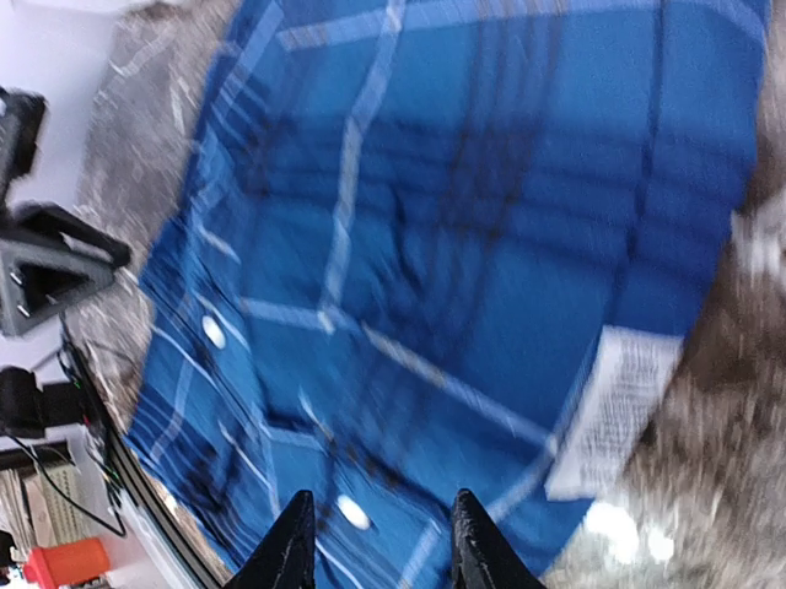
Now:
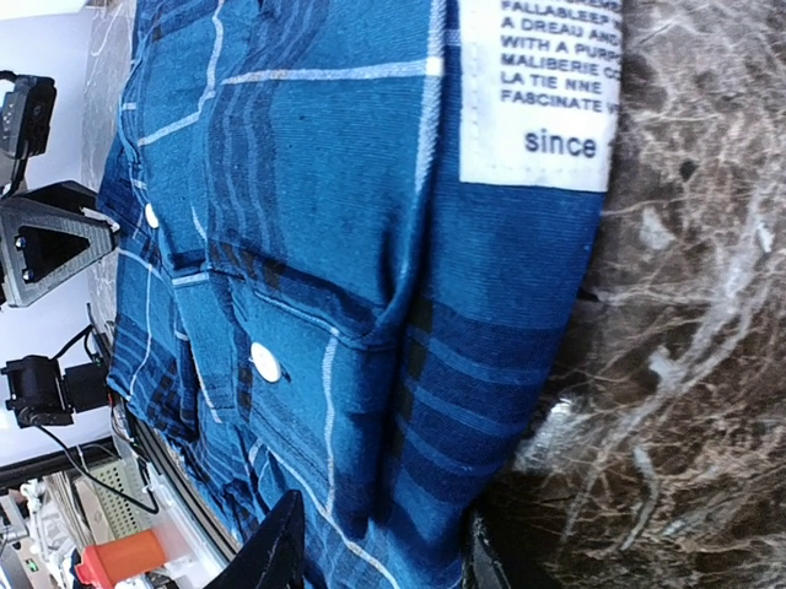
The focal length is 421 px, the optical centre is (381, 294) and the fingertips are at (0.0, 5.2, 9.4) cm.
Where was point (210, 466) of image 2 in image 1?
[237, 538]
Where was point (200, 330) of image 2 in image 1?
[287, 471]
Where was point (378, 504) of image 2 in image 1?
out of view
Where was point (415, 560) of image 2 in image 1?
out of view
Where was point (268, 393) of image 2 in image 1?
[349, 530]
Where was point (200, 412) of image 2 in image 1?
[235, 497]
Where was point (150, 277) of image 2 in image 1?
[188, 367]
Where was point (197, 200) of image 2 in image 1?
[314, 394]
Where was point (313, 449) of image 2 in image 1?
[386, 571]
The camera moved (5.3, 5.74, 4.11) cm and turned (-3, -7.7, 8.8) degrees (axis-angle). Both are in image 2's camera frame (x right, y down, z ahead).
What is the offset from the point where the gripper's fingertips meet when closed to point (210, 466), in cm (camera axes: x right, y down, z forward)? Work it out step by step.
Match in image 1: (237, 538)
Lens distortion: noticeable, but triangulation still works here
Corrected for the turn = (237, 538) rotated by (3, 7.7, -8.8) degrees = (335, 517)
Shift in x = 335 - 210 = 125 px
Pixels from centre = 335 - 381 = -46 px
Depth = (focal length × move right - pixels from centre × move ahead) / shift = (421 × 5.3 - (-46) × 4.11) / 125 = (2231.3 - (-189.06)) / 125 = 2420.36 / 125 = 19.4 cm
Right of the camera ≈ -8.9 cm
Down from the camera ≈ 8.9 cm
From the fingertips = (right, down, depth) - fingertips = (-8.9, 8.9, 19.4) - (0.0, 5.2, 9.4) = (-8.9, 3.7, 10.0) cm
If I closed now, would that point be between the fingertips? no
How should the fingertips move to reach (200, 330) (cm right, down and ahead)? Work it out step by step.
Match in image 1: (287, 471)
Lens distortion: noticeable, but triangulation still works here
Corrected for the turn = (287, 471) rotated by (3, 7.7, -8.8) degrees = (371, 451)
Shift in x = 371 - 200 = 171 px
Pixels from centre = 371 - 381 = -10 px
Depth = (focal length × move right - pixels from centre × move ahead) / shift = (421 × 5.3 - (-10) × 4.11) / 171 = (2231.3 - (-41.1)) / 171 = 2272.4 / 171 = 13.3 cm
Right of the camera ≈ -6.1 cm
Down from the camera ≈ 1.2 cm
From the fingertips = (right, down, depth) - fingertips = (-6.1, 1.2, 13.3) - (0.0, 5.2, 9.4) = (-6.1, -4.0, 3.9) cm
If I closed now, would that point be between the fingertips? no
